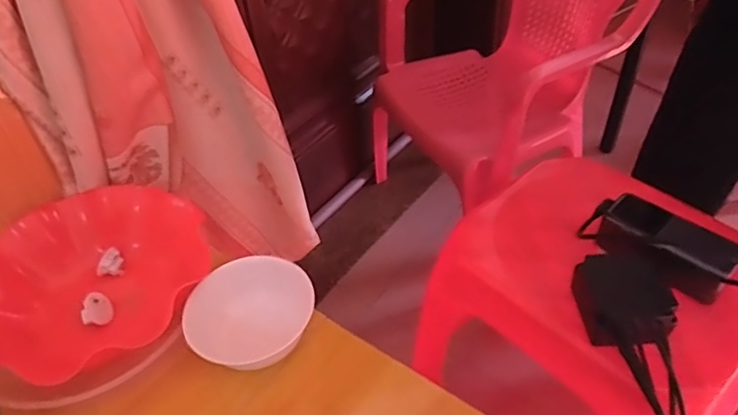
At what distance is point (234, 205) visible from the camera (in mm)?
719

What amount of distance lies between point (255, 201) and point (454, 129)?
0.446 meters

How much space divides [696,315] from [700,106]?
0.608 metres

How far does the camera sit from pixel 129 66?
52.2 cm

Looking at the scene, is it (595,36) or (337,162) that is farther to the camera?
(337,162)

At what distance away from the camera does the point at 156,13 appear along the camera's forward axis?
554 mm

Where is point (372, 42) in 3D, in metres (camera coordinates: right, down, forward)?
(0.008, -0.379, 1.270)

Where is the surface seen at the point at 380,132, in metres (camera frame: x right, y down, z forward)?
(0.027, -0.179, 1.323)

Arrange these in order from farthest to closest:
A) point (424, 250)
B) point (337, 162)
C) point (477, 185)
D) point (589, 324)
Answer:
point (337, 162) > point (424, 250) > point (477, 185) > point (589, 324)

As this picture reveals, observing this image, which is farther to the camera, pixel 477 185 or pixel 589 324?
pixel 477 185

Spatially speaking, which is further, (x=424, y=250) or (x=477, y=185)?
(x=424, y=250)

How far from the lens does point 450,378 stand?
107.6 centimetres

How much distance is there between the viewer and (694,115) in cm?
103.5

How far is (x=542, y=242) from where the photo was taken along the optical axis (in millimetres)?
628

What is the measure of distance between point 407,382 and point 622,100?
3.874 feet

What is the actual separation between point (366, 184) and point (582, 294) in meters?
0.893

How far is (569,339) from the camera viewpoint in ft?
1.810

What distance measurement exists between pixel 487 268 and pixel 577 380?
0.145 meters

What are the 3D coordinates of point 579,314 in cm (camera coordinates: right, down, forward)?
(21.2, 10.8, 55.5)

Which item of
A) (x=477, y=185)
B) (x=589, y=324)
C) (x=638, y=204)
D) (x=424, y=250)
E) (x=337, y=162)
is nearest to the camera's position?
(x=589, y=324)

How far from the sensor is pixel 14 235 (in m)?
0.562

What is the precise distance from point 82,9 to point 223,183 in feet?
0.937

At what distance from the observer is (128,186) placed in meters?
0.605
